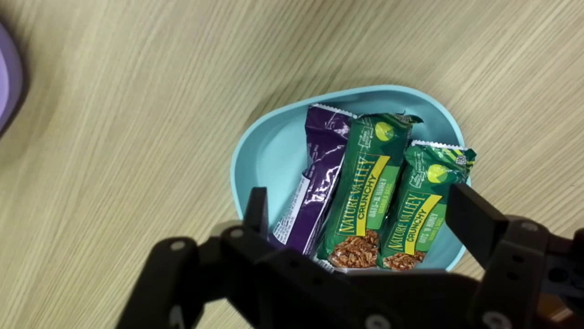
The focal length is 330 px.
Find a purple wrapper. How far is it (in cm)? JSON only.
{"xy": [297, 229], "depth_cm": 27.7}
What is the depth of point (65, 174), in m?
0.318
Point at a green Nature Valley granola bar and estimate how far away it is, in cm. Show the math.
Pixel: (380, 133)
Endpoints: (339, 180), (391, 196)
Span in pixels = sqrt((391 - 339)^2 + (196 - 180)^2) = 54 px
Actual span: about 4.0 cm
Depth = focal length * actual span / span in pixels = 330 * 4.0 / 54 = 24.4 cm
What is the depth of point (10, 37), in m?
0.275
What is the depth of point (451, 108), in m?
0.267
